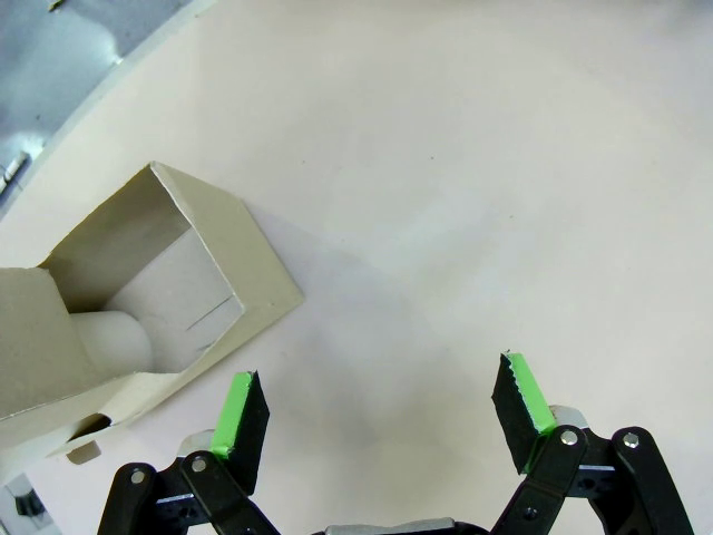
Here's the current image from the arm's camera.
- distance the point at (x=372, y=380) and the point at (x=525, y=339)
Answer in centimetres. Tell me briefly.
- Roughly 9.4 cm in a straight line.
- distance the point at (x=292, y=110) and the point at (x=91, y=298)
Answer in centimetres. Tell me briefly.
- Roughly 18.6 cm in a straight line.
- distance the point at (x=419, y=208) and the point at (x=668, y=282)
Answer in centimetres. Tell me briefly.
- Roughly 17.4 cm in a straight line.
